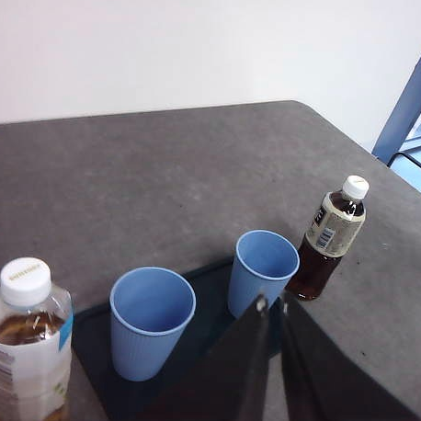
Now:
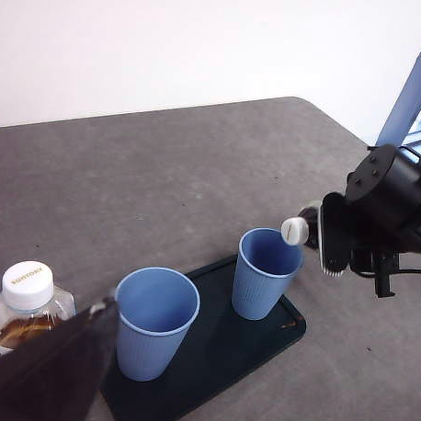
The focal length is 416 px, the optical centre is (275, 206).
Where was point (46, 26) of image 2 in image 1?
[48, 24]
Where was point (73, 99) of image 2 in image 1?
[74, 98]
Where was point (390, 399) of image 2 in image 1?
hidden
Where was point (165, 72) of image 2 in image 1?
[166, 73]
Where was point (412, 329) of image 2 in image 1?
[406, 334]
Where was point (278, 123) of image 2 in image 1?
[278, 126]
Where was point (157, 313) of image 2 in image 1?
[153, 313]
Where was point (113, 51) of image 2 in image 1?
[114, 50]
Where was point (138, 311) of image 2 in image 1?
[133, 310]
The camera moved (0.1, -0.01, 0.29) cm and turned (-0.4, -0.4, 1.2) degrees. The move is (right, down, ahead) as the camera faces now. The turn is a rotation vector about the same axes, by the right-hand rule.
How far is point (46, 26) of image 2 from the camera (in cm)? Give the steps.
Same point in image 1: (48, 24)
Lens distortion: small
Without the rotation = (48, 24) rotated by (0.4, 0.4, -1.2) degrees = (47, 26)
Shift in x = 47 - 46 = 1 px, too small to triangulate
Depth ~ 67.1 cm
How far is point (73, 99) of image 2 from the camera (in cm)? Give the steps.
Same point in image 1: (74, 98)
Lens distortion: small
Without the rotation = (74, 98) rotated by (0.4, 0.4, -1.2) degrees = (75, 99)
Shift in x = 75 - 73 = 2 px, too small to triangulate
Depth ~ 78.6 cm
